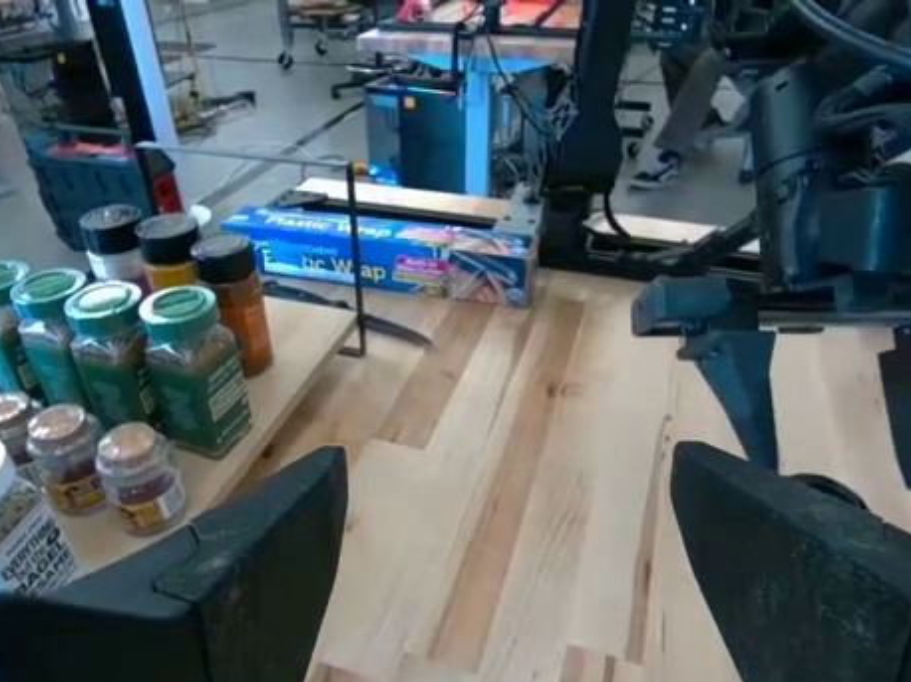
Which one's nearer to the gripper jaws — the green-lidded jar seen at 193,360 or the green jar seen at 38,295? The green-lidded jar, it's closer.
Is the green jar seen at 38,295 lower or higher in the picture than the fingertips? In the picture, the green jar seen at 38,295 appears higher than the fingertips.
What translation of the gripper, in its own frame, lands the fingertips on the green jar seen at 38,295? In the end effector's own frame, reaching the green jar seen at 38,295 takes a move of 10.3 inches left, 1.6 inches down and 11.3 inches forward.
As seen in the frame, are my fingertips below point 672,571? No.
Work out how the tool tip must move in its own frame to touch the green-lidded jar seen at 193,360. The gripper should go 6.3 inches left, 2.9 inches down and 10.4 inches forward.
